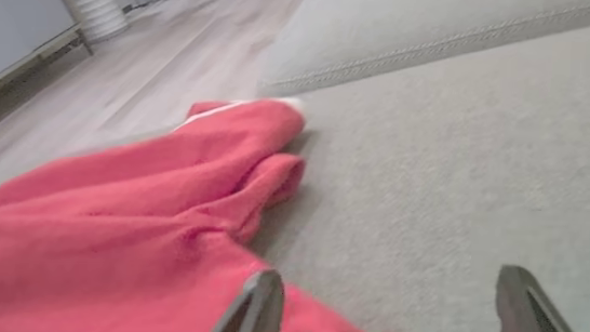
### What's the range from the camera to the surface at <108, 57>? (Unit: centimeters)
about 291.8 centimeters

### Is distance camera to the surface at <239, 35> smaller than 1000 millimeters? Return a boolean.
false

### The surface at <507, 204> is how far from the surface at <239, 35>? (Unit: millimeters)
about 2280 millimeters

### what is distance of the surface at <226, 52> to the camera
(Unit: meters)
about 2.237 meters

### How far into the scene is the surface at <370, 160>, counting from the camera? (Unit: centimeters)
about 26.4 centimeters

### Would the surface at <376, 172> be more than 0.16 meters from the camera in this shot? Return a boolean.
true

